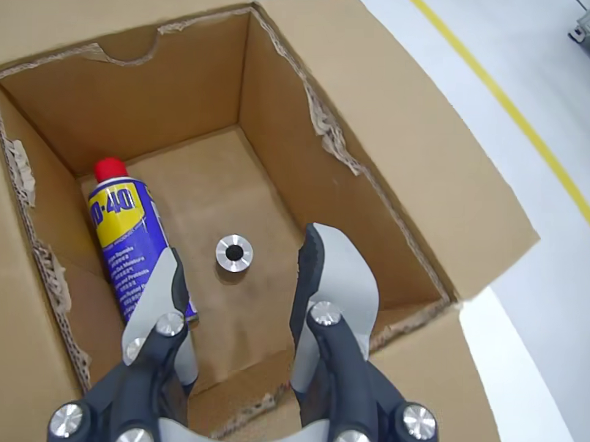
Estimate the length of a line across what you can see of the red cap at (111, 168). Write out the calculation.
Real size ≈ 3.2 cm
Opposite edges: (94, 172), (125, 165)
Size in the image = √((125 - 94)² + (172 - 165)²) = 32 px
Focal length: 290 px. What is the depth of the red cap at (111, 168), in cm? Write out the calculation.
Distance = focal length × real size / size in the image = 290 × 3.2 / 32 = 29.0 cm
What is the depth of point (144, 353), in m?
0.080
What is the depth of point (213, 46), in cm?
27.3
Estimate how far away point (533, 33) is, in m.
1.682
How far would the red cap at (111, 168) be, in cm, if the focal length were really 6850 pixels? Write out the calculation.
Distance = focal length × real size / size in the image = 6850 × 3.2 / 32 = 685.0 cm
